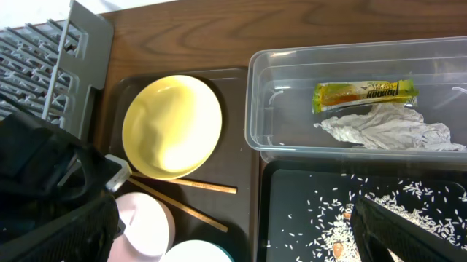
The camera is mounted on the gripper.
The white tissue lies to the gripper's right.
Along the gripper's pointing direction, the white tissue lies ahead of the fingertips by 224 mm.
